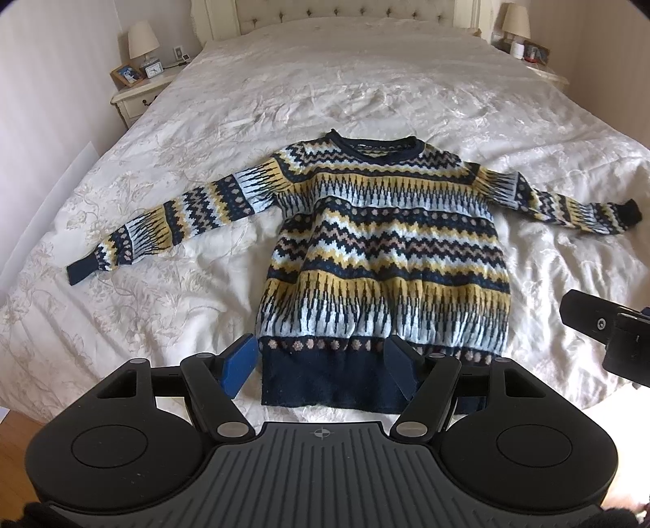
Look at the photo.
From the viewpoint of this photo, the point at x=398, y=56 is ninety-six centimetres away.
The camera sees the point at x=86, y=109 at a depth of one hundred eight centimetres.
Looking through the camera, the point at x=330, y=373 is about thirty-two centimetres away.
